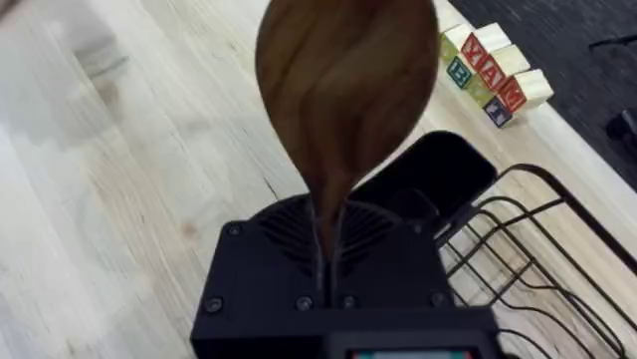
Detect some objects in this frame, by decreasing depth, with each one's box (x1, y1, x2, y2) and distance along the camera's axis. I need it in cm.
- wooden alphabet block: [447, 54, 476, 89], 40.2 cm
- wooden alphabet block: [440, 24, 471, 65], 39.6 cm
- wooden alphabet block: [466, 76, 496, 108], 39.6 cm
- wooden alphabet block: [483, 96, 513, 128], 38.9 cm
- wooden alphabet block: [461, 23, 512, 71], 36.4 cm
- wooden alphabet block: [479, 45, 531, 93], 35.7 cm
- black wire basket: [437, 165, 637, 358], 35.3 cm
- wooden alphabet block: [499, 70, 553, 114], 34.8 cm

